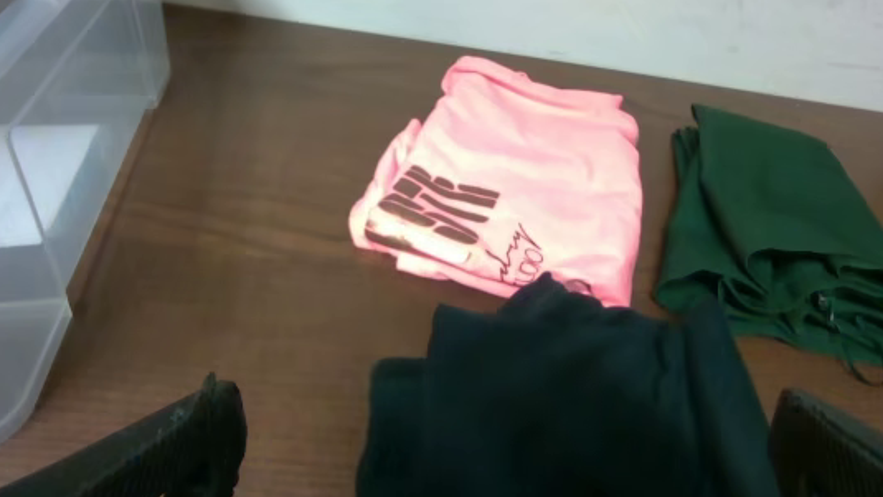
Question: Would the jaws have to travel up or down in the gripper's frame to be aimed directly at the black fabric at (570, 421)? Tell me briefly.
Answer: The gripper should go down.

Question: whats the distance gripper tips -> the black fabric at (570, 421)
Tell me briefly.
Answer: Estimated at 15.8 cm.

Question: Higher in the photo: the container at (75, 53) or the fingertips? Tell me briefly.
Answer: The container at (75, 53) is higher in the photo.

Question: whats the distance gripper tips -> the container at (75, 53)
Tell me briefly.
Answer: Estimated at 31.5 cm.

